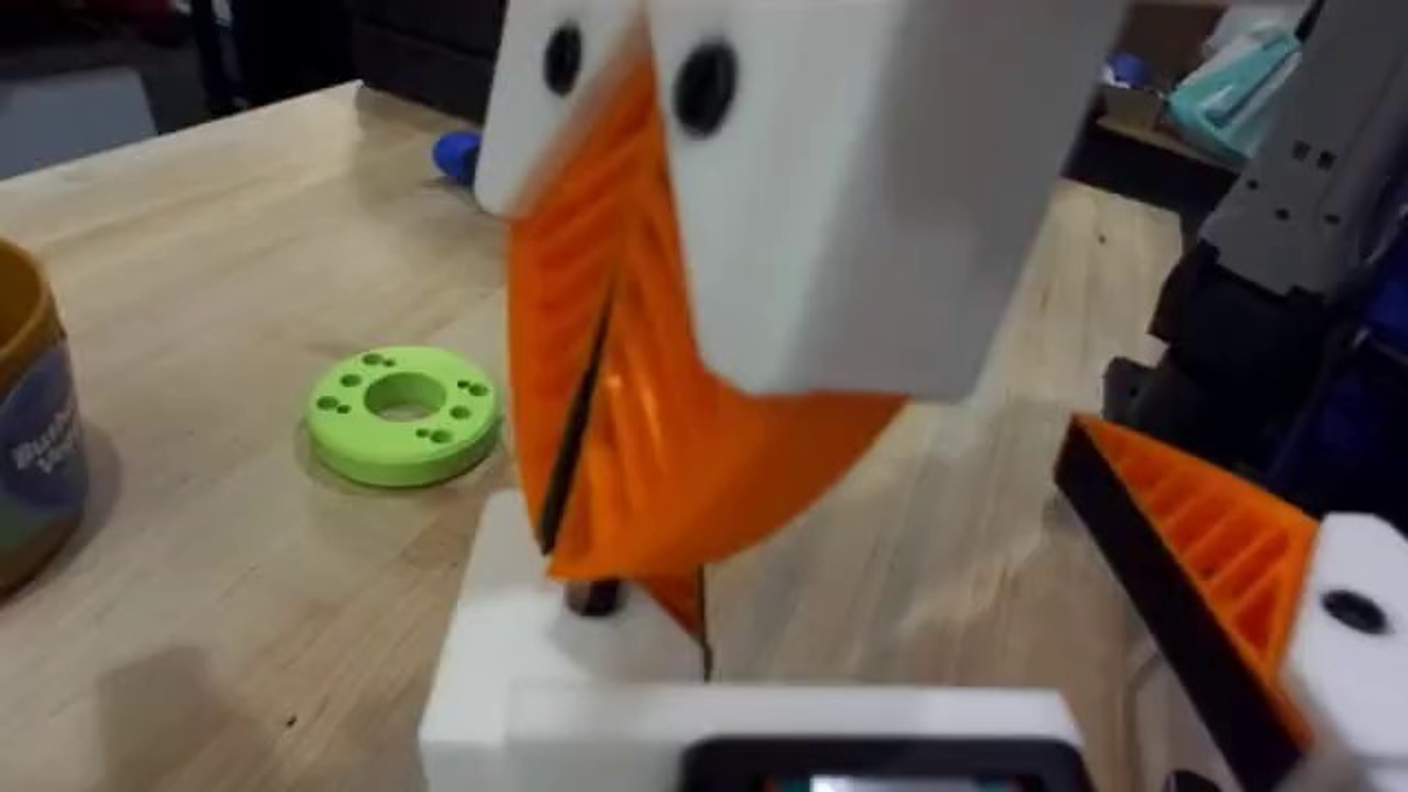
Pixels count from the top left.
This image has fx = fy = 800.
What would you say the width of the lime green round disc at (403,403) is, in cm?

8.6 centimetres

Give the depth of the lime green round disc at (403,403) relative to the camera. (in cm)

41.2 centimetres

